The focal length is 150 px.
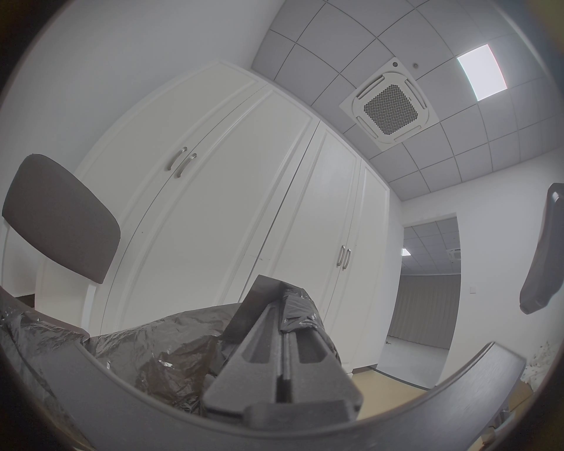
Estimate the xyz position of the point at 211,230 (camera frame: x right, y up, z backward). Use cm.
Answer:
(-22.7, -1.1, -47.0)

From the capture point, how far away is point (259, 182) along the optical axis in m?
0.574

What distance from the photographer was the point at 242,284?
48.3 cm

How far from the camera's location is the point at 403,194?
86.54 inches

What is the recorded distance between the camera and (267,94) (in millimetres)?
683

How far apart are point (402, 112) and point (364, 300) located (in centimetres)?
188.3

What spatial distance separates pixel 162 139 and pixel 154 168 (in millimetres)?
126

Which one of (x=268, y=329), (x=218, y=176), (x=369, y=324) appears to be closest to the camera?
(x=268, y=329)

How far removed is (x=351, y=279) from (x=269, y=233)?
0.494 metres

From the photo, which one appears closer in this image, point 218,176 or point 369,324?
point 218,176

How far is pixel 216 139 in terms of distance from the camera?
20.46 inches

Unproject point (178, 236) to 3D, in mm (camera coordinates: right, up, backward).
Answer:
(-320, -30, -419)

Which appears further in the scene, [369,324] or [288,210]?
[369,324]

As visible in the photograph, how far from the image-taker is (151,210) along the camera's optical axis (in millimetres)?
388

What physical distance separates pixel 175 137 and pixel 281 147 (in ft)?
1.468

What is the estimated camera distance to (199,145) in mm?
487

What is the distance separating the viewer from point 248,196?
0.545m

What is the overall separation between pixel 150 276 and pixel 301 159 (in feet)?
2.487

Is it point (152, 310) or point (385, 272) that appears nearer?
point (152, 310)

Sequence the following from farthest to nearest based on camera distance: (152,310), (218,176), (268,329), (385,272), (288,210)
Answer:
(385,272) → (288,210) → (218,176) → (152,310) → (268,329)

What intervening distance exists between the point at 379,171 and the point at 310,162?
6.615 feet

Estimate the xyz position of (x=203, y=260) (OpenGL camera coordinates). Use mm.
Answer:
(-247, -107, -443)

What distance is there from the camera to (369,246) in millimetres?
817
